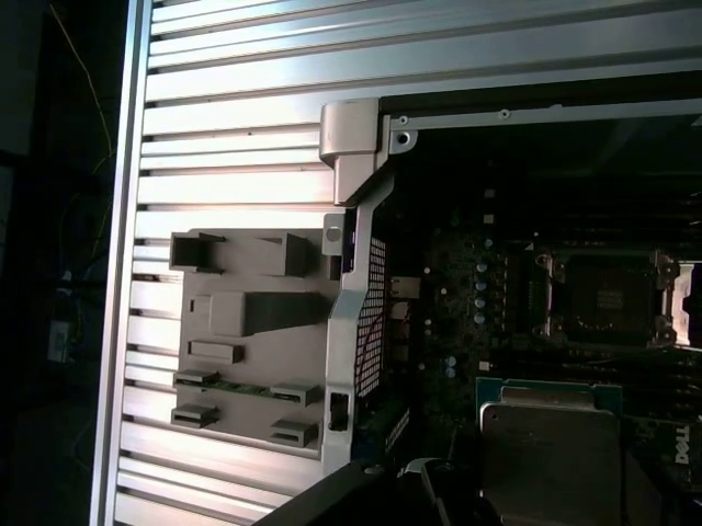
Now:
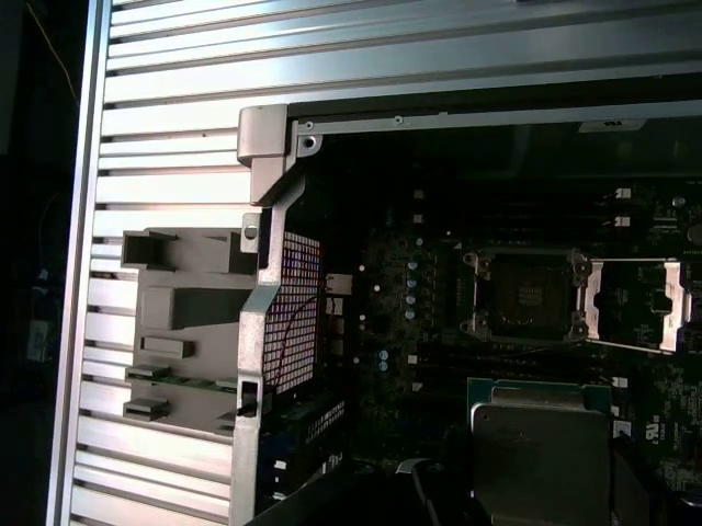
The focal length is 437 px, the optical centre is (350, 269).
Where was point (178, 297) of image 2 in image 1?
[247, 302]
